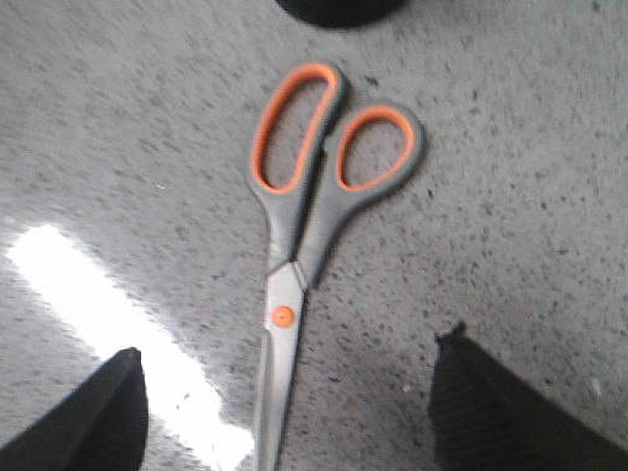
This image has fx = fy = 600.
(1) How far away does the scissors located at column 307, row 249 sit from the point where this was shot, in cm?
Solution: 26.4 cm
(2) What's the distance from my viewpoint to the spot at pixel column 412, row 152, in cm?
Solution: 27.0 cm
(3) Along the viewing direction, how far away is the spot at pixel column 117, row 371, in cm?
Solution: 10.1 cm
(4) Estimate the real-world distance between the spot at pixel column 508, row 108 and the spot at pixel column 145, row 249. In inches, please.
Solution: 7.2 in
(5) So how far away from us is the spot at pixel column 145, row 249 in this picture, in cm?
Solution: 27.6 cm
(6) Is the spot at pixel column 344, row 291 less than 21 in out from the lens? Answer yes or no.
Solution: yes
